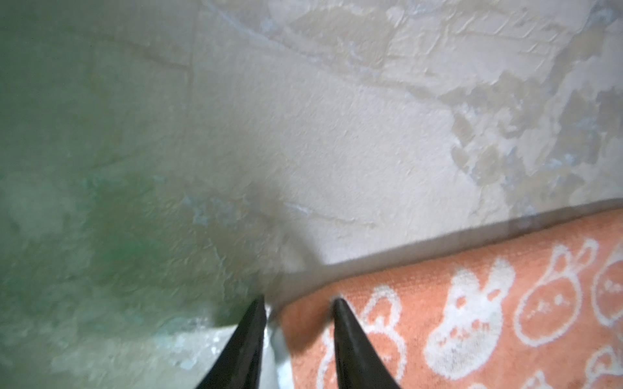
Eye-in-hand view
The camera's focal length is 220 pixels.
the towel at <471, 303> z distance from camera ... 11.4 cm.
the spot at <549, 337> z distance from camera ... 14.1 cm.
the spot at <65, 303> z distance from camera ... 8.0 cm.
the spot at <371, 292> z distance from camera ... 9.7 cm.
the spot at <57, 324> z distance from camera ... 8.1 cm.
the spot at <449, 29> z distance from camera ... 9.6 cm.
